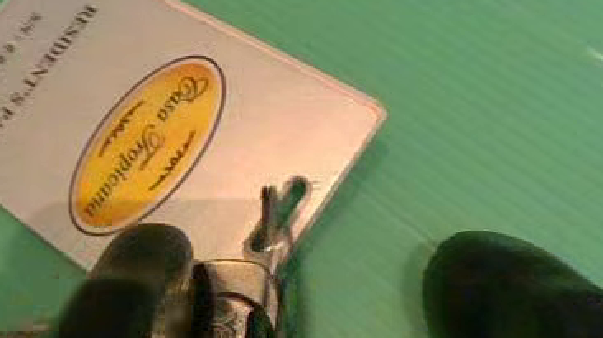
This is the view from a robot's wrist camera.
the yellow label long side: 1.5 inches
